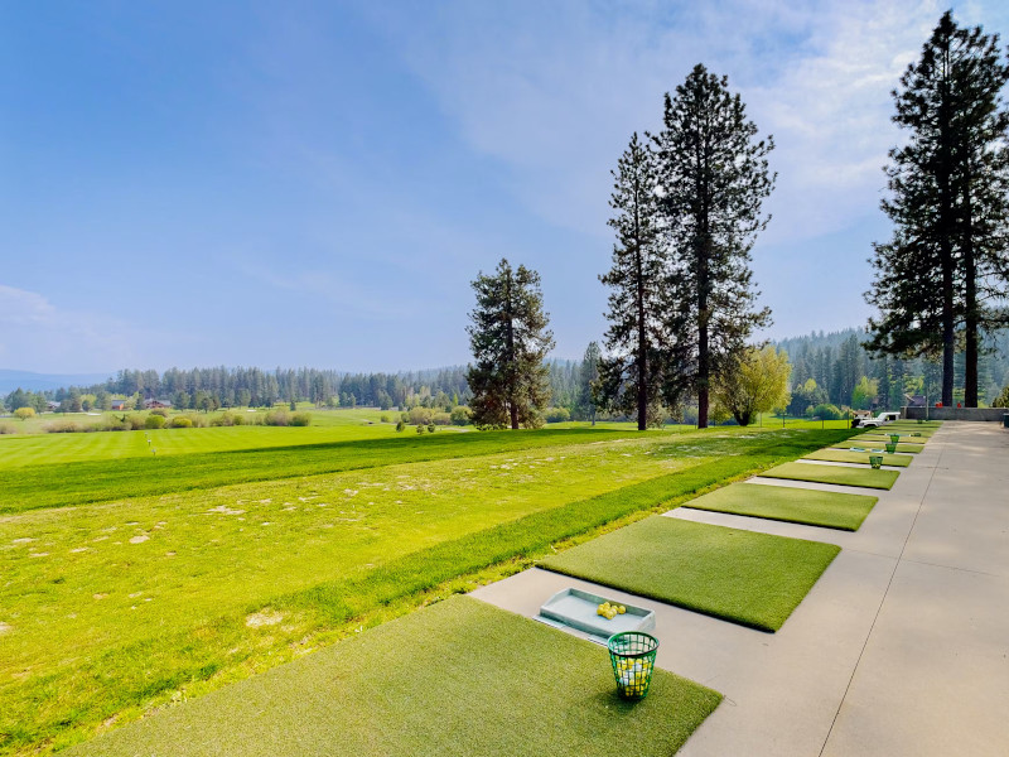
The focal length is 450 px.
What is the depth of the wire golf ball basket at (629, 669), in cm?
235.7
